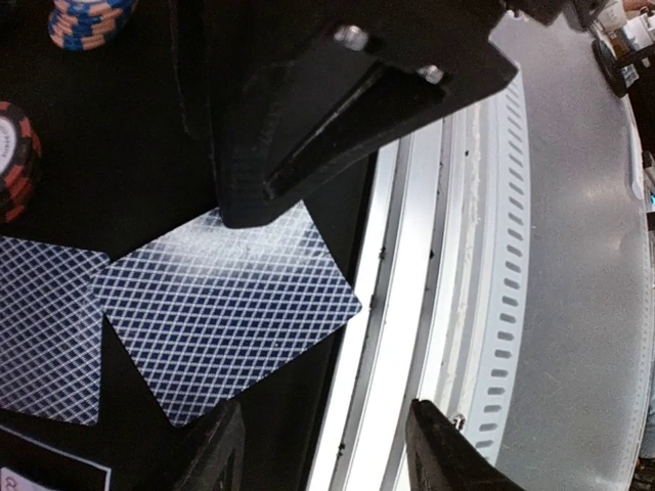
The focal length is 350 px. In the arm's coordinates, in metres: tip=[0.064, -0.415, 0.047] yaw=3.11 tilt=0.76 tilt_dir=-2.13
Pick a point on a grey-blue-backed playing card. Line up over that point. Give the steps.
Grey-blue-backed playing card: at (212, 306)
Where the gripper would land: (284, 390)
Offset right in the picture ≈ -0.028 m
Offset up in the picture ≈ 0.033 m
Picture right, in the arm's axes = (cos(yaw), sin(yaw)) = (cos(3.11), sin(3.11)) = (-1.000, 0.032)
Picture up, in the arm's axes = (-sin(yaw), cos(yaw)) = (-0.032, -1.000)
Move = offset right × picture right + offset up × picture up = -0.028 × (-1.000, 0.032) + 0.033 × (-0.032, -1.000) = (0.027, -0.034) m
New position = tip + move = (0.064, -0.415) + (0.027, -0.034) = (0.091, -0.449) m
Distance to move = √(0.027² + (-0.034)²) = 0.043 m
Lined up already (within 0.02 m)? 0.043 ≥ 0.02, so no
